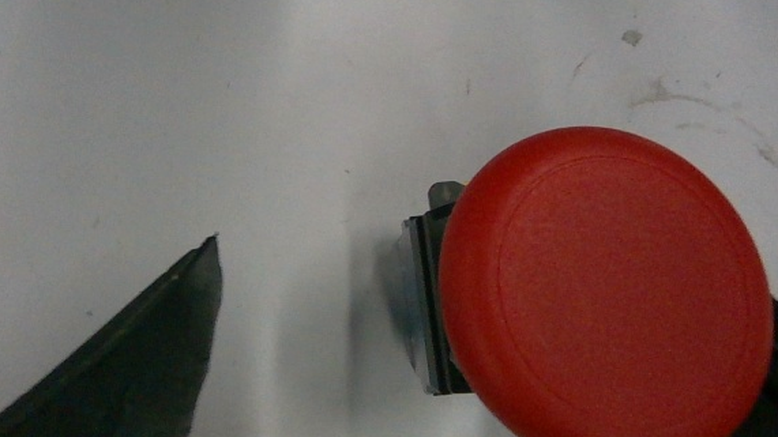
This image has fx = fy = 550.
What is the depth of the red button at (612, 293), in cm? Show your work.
Actual size: about 3.8 cm
Opposite edges: (439, 293), (769, 293)
Size in pixels = 769 - 439 = 330 px
Distance = focal length * actual size / size in pixels = 550 * 3.8 / 330 = 6.3 cm
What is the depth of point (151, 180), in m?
0.127
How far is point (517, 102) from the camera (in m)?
0.138
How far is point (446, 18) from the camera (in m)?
0.145
